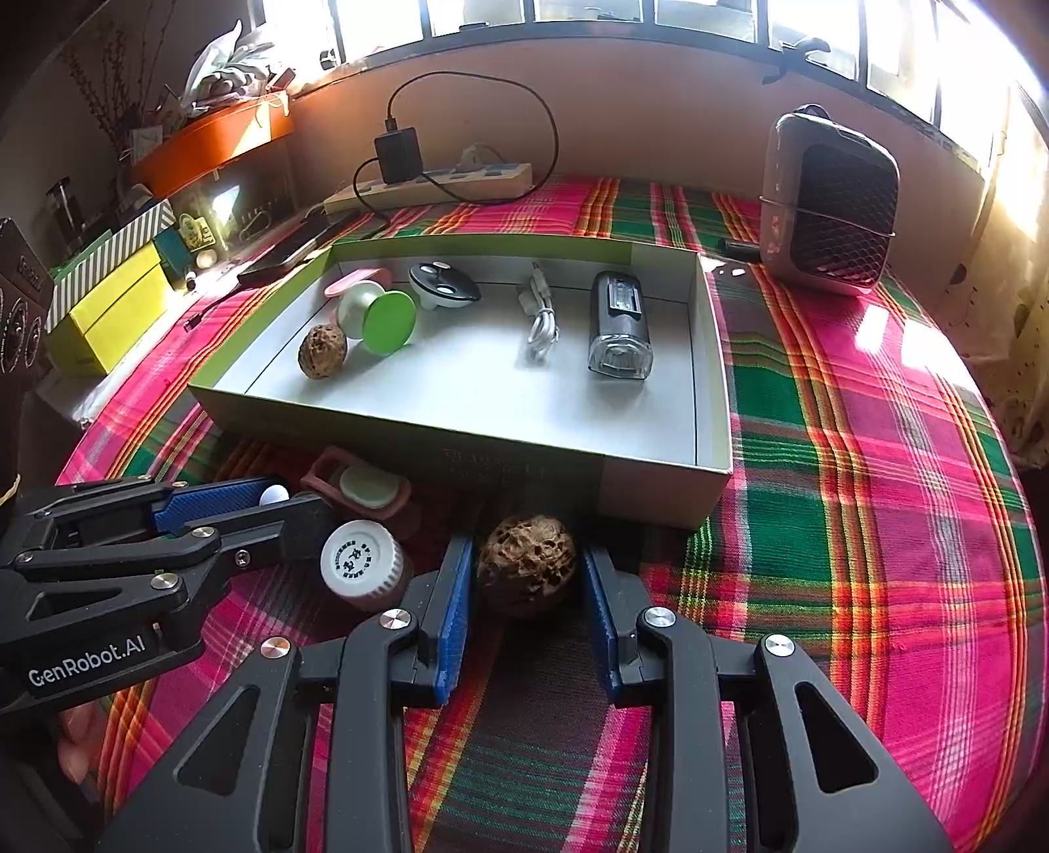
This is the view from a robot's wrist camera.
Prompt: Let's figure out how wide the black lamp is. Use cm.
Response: 2.5 cm

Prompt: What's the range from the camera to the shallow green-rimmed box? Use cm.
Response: 11.3 cm

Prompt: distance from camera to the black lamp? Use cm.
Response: 16.7 cm

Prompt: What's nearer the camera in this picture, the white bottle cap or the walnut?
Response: the white bottle cap

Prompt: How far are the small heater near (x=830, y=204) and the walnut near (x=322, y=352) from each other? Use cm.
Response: 32.4 cm

